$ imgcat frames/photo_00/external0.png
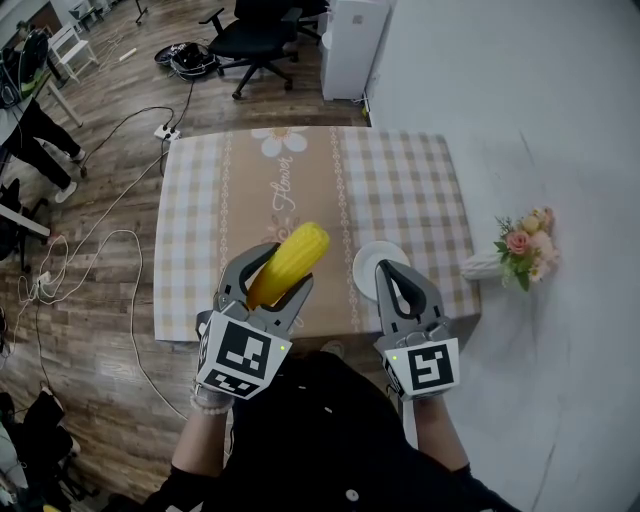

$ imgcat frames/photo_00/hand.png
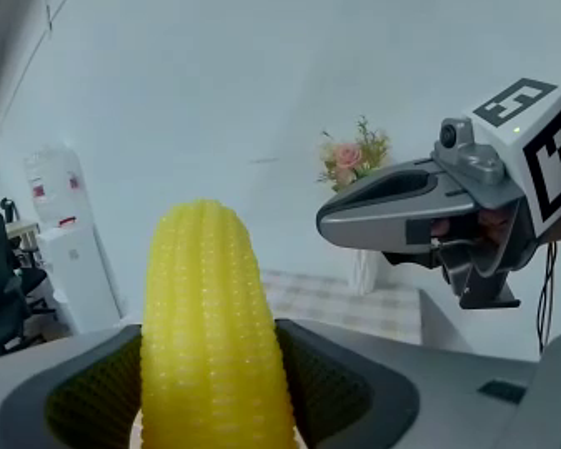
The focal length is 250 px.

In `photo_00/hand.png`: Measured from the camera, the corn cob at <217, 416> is 2.3in away.
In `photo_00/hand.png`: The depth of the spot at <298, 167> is 24.3in.
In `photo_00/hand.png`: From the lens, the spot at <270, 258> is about 28.9in away.
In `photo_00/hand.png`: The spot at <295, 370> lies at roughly 3.1in from the camera.
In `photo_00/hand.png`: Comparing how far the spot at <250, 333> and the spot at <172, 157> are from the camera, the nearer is the spot at <250, 333>.
